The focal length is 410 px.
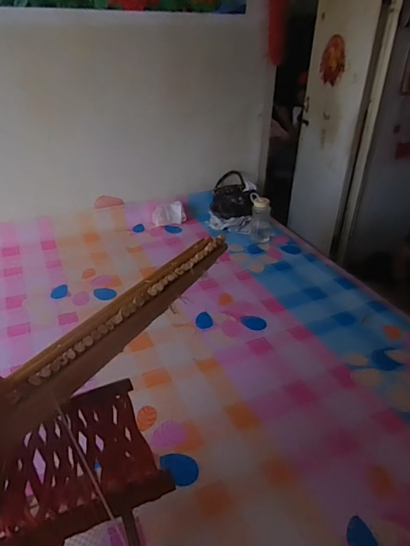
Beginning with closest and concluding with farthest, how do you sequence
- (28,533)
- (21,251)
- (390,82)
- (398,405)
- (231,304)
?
(28,533) → (398,405) → (231,304) → (21,251) → (390,82)

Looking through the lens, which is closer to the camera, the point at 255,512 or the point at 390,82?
the point at 255,512

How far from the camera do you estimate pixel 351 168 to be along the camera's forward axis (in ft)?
7.080

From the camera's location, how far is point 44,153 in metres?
1.692

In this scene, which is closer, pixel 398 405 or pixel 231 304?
pixel 398 405

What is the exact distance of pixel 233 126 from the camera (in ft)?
5.859

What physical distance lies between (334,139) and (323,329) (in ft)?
4.581

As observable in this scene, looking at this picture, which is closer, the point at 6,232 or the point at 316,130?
the point at 6,232

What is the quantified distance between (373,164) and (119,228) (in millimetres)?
1326

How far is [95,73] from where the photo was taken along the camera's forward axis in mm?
1618

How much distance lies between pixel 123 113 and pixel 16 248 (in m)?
0.704

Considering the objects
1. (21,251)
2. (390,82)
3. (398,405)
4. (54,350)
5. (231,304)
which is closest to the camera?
(54,350)

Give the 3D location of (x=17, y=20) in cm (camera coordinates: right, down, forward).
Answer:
(-64.5, -86.9, 141.9)

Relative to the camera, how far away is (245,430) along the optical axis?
945 millimetres

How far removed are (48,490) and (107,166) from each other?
145.2 centimetres

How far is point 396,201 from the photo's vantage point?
85.44 inches

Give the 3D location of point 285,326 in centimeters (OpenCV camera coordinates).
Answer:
(24.6, 16.5, 126.2)

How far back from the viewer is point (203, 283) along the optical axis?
57.70 inches

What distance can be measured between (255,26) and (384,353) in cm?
127.5

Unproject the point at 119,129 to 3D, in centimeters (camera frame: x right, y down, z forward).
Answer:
(-36.1, -61.0, 175.2)

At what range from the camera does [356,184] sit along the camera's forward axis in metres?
2.173

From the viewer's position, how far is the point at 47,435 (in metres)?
0.668

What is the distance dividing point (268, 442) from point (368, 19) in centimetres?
188.6
